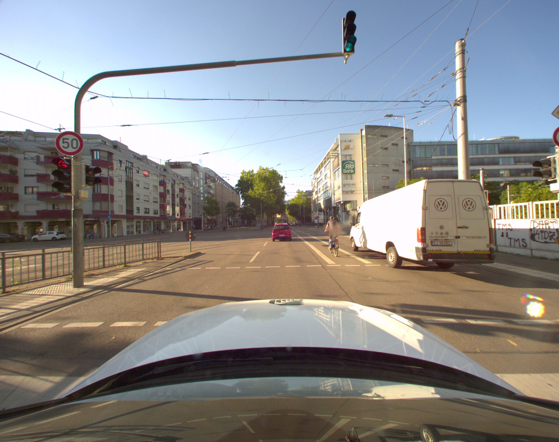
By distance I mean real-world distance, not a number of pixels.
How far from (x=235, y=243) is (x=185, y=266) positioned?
30.2 feet

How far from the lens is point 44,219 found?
110ft

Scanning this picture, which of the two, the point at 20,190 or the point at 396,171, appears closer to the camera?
the point at 20,190

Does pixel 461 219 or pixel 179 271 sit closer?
pixel 461 219

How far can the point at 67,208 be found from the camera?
112 feet

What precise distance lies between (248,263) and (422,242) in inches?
213

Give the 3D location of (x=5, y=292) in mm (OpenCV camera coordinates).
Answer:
(-6624, 1710, 4989)

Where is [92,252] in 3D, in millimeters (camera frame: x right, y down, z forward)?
(-12205, 2072, 13383)

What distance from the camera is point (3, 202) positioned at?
107ft

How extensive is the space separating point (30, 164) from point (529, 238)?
185 ft

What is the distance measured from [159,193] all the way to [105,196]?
1697 centimetres

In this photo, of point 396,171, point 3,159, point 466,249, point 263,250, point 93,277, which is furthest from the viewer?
point 396,171

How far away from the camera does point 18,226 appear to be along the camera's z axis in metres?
36.3

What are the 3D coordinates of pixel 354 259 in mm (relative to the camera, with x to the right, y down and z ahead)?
(2779, 1513, 8151)

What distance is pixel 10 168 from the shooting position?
32.1m

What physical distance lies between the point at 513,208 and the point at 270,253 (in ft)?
33.5

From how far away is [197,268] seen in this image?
7.04m

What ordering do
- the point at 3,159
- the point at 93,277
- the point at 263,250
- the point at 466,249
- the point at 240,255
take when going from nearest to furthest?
the point at 466,249
the point at 93,277
the point at 240,255
the point at 263,250
the point at 3,159

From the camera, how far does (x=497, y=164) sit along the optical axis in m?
54.7

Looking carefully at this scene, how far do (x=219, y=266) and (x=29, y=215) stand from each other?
4618 cm

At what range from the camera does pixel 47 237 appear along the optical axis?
31607mm

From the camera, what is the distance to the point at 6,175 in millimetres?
31634

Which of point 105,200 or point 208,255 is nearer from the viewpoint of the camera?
point 208,255
